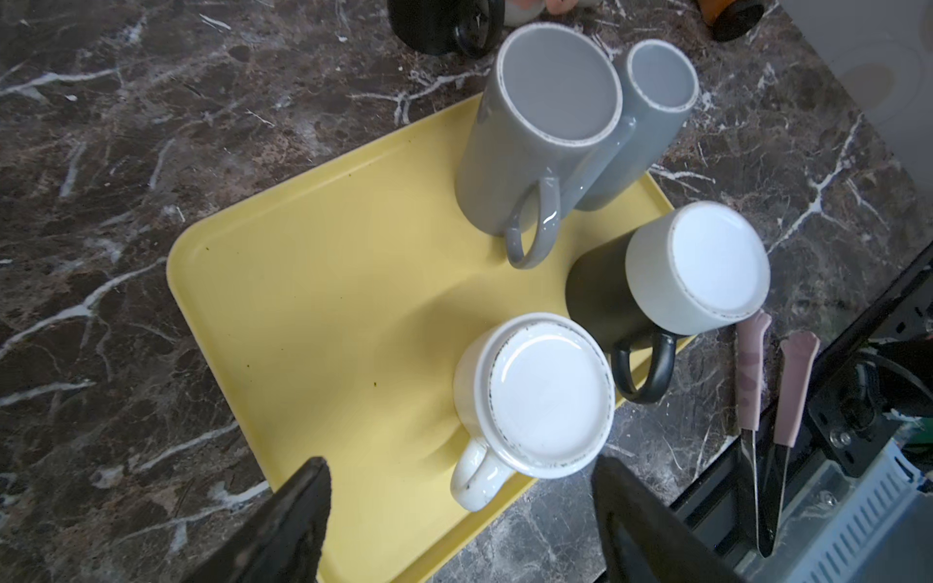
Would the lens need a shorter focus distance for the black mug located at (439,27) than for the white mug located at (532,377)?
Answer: no
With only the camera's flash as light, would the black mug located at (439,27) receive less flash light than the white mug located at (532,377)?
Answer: yes
